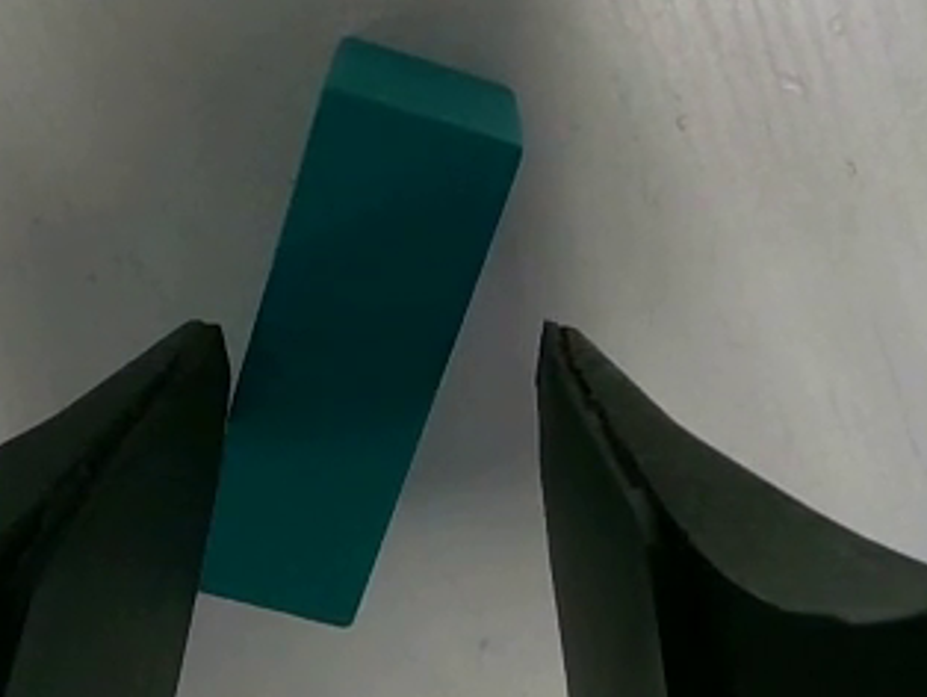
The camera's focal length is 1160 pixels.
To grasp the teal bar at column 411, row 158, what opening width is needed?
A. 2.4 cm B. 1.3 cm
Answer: A. 2.4 cm
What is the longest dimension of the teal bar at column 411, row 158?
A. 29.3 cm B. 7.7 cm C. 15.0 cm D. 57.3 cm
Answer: B. 7.7 cm
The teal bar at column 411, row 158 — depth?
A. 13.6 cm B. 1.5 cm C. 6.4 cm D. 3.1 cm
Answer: A. 13.6 cm
